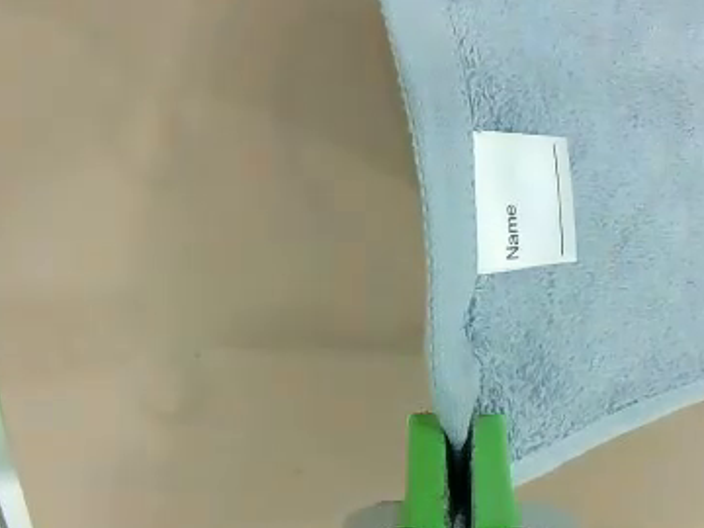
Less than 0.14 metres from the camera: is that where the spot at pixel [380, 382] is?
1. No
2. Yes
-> 1.
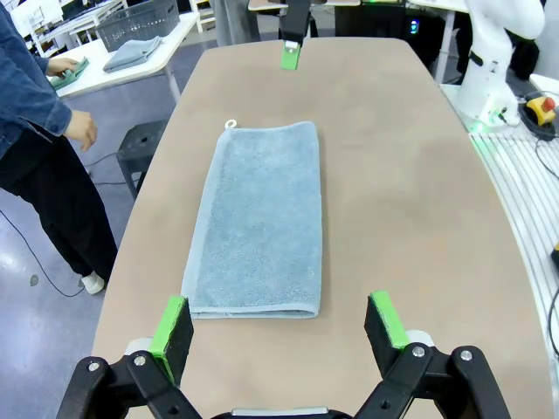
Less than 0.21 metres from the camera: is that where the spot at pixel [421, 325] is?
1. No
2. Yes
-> 1.
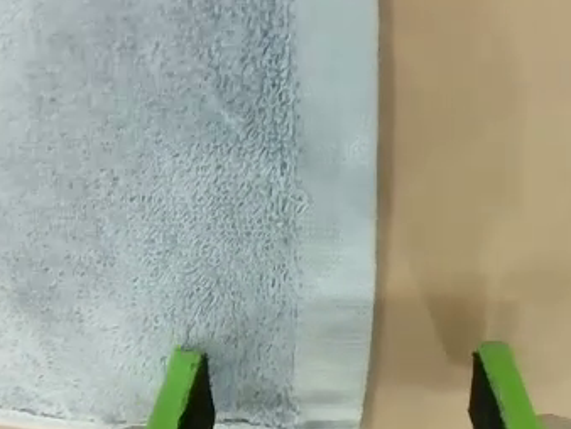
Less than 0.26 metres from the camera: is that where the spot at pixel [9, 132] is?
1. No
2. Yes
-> 2.
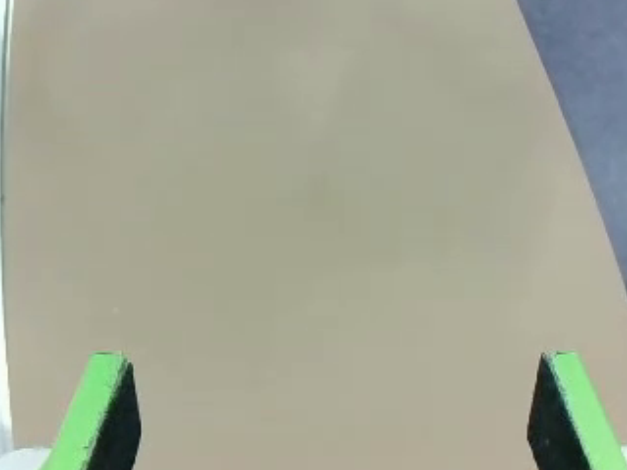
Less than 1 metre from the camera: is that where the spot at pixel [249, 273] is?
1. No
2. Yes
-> 2.
